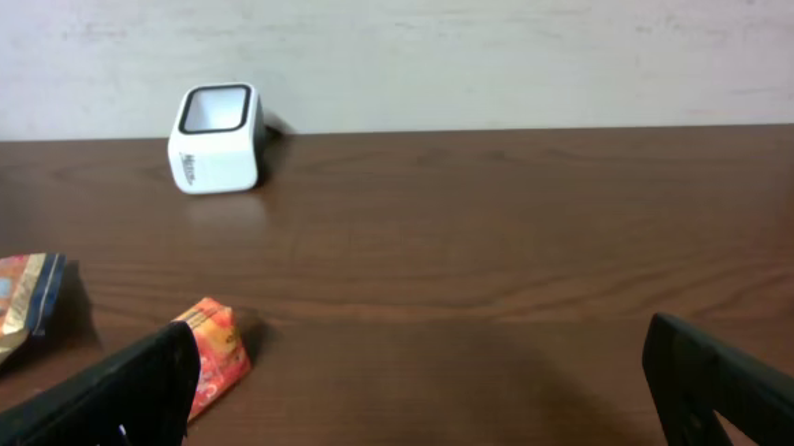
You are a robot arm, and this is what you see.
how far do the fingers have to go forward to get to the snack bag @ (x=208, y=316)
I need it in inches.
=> 5.2 in forward.
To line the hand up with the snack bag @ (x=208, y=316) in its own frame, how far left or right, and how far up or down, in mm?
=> Shift 119 mm left and 98 mm down.
